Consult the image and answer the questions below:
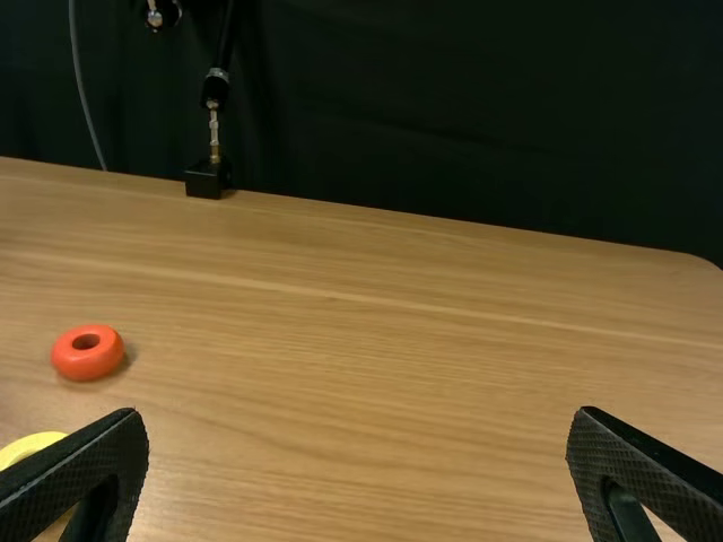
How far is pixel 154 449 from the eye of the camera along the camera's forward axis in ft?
0.845

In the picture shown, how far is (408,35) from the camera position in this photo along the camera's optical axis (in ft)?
1.966

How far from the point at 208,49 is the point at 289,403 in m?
0.540

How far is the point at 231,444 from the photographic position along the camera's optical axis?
26.7cm

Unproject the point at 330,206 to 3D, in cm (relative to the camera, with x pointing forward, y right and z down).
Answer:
(60.8, -3.3, -9.3)

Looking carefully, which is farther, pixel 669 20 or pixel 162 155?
pixel 162 155

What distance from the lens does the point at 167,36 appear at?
0.614m

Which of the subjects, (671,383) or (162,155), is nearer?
(671,383)

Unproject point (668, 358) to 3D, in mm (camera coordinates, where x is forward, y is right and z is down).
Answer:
(397, 287, 78)

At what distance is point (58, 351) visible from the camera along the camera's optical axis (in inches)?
11.43

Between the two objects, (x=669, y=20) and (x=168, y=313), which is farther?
(x=669, y=20)

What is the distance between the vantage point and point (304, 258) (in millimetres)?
476

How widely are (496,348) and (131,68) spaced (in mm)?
638

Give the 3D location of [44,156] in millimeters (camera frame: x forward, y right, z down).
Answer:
(724, -517, -195)

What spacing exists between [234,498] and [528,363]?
25.2 centimetres

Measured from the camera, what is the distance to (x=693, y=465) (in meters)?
0.065

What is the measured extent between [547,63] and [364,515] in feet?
1.987

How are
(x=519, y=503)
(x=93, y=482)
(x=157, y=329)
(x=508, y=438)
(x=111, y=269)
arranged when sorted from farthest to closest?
(x=111, y=269)
(x=157, y=329)
(x=508, y=438)
(x=519, y=503)
(x=93, y=482)

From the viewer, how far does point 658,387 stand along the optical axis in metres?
0.360

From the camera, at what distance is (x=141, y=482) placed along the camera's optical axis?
0.095 metres

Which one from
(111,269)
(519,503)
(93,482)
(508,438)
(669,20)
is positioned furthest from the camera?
(669,20)

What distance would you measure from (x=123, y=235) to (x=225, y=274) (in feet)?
0.452

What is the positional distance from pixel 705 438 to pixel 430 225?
365 millimetres
